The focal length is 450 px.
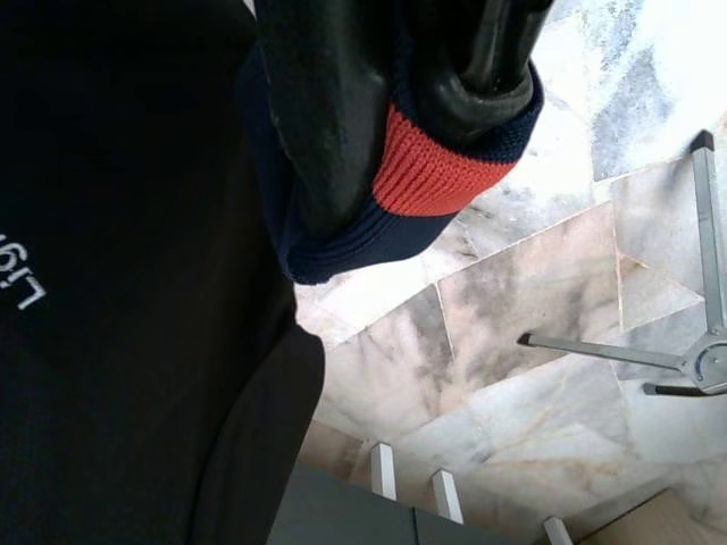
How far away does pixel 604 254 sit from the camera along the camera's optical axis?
0.852 m

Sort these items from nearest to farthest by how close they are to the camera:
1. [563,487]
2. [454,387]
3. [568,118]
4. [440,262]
[568,118] < [440,262] < [454,387] < [563,487]

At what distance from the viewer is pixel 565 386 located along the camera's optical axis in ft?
3.351

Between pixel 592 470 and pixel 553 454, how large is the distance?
0.441 ft

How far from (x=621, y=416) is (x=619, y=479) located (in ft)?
0.824

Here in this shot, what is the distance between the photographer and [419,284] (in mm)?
873

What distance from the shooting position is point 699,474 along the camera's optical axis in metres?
1.201

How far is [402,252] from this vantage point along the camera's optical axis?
87mm

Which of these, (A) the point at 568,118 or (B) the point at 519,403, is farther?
(B) the point at 519,403

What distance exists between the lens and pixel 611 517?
129.2 cm

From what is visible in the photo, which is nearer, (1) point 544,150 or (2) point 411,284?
(1) point 544,150

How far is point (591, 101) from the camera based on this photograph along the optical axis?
0.704 meters

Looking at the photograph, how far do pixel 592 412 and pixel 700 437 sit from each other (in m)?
0.312

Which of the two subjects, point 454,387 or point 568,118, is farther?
point 454,387

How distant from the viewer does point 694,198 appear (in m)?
0.797

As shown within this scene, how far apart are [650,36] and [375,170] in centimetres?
79.7

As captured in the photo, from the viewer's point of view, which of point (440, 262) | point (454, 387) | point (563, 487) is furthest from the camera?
point (563, 487)

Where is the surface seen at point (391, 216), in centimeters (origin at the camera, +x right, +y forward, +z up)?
(0.4, 6.5, 0.9)

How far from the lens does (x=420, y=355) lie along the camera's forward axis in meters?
0.965

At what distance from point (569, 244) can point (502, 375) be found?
0.326 metres

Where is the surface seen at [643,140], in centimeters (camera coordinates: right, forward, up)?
(45.5, 73.9, 22.5)

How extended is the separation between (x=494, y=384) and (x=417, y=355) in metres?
0.197

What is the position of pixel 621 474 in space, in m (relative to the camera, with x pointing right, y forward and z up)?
(0.678, 1.192, -0.515)
